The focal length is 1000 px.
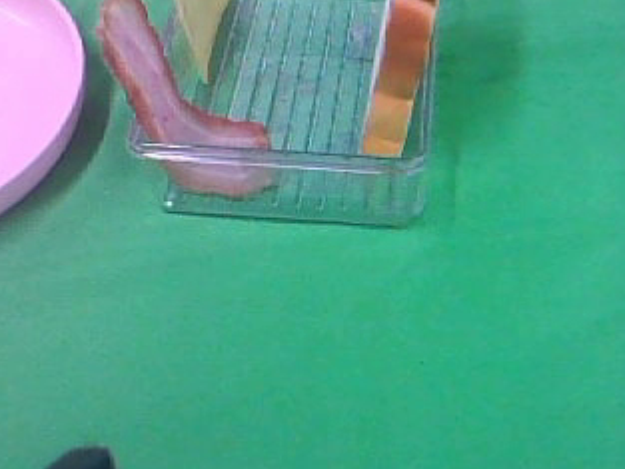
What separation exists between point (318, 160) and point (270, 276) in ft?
0.18

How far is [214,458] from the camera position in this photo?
0.39 meters

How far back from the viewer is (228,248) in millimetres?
459

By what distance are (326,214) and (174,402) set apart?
0.380ft

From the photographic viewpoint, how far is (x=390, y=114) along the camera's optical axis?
46.0cm

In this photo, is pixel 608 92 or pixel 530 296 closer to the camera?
pixel 530 296

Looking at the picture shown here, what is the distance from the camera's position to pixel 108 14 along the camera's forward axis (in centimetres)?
43.1

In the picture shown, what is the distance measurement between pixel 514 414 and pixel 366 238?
0.361ft

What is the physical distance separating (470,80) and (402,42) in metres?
0.11

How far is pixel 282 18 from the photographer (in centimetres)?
56.4

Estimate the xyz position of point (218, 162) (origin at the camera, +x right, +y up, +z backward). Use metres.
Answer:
(-0.041, 0.032, -0.446)

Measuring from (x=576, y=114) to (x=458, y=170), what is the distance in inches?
2.95

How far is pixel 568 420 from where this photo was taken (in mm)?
393

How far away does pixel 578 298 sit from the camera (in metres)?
0.43

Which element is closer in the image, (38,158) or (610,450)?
(610,450)

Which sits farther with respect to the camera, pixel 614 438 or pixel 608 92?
pixel 608 92

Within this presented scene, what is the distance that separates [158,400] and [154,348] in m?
0.03

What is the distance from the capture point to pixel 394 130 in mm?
466

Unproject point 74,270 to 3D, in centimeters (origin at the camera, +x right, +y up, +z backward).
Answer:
(-10.5, -1.6, -45.4)

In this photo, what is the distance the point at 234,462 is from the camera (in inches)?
15.32

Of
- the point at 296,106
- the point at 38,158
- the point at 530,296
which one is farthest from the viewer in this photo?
the point at 296,106

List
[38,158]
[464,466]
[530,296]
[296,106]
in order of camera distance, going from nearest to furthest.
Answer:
[464,466]
[530,296]
[38,158]
[296,106]

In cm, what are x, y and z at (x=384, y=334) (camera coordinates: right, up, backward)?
(3.1, -4.3, -42.4)
